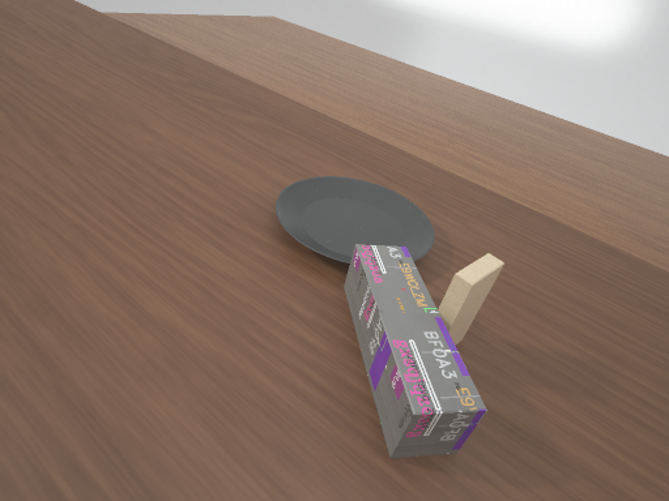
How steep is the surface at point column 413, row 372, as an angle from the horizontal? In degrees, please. About 0 degrees
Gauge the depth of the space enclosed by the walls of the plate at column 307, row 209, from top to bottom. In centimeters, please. About 1.3 cm
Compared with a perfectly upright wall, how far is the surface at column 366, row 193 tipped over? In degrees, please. About 65 degrees
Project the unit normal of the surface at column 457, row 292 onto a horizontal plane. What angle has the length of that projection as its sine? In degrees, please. About 90 degrees
